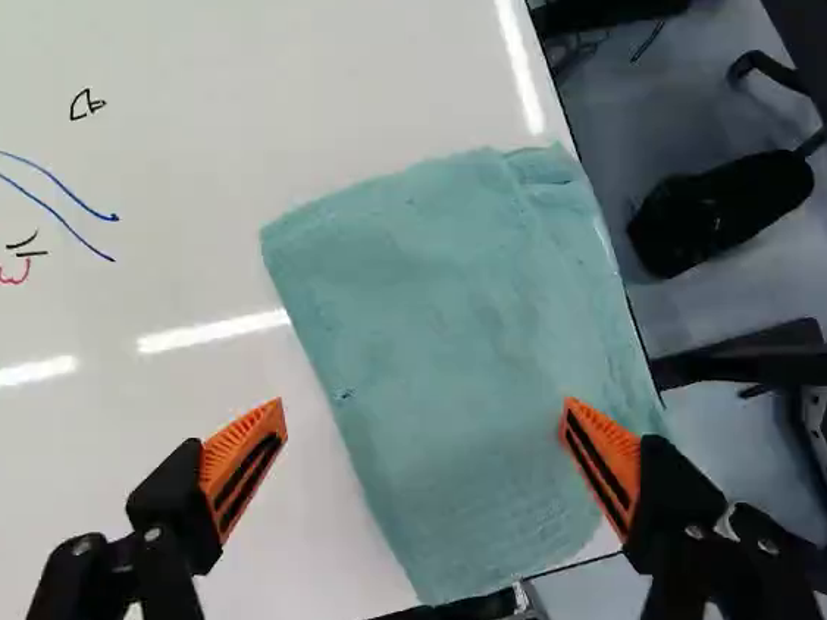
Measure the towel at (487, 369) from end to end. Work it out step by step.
Actual span ≈ 25.1 cm
Endpoints: (404, 170), (566, 558)
Apparent span = √((566 - 404)² + (558 - 170)²) = 420 px
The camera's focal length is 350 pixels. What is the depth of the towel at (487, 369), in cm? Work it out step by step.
Depth = focal length · actual span / apparent span = 350 · 25.1 / 420 = 20.9 cm
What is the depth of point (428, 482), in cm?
20.3
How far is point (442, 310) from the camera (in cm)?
21.1
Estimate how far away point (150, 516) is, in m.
0.102
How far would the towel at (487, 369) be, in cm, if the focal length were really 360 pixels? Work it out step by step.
Depth = focal length · actual span / apparent span = 360 · 25.1 / 420 = 21.5 cm
